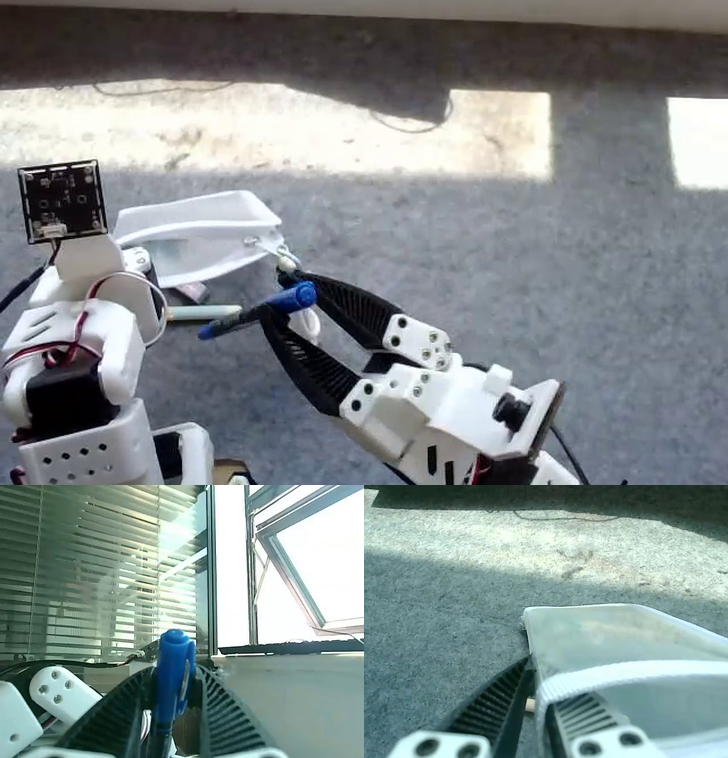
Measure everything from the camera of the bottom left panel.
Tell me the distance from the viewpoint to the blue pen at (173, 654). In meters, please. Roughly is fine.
0.11 m
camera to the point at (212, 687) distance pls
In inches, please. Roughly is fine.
4 in
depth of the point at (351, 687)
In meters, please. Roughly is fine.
0.49 m
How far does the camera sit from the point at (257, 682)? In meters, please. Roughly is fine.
0.70 m
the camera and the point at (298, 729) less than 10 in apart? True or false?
False
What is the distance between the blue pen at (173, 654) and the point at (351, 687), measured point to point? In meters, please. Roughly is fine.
0.51 m
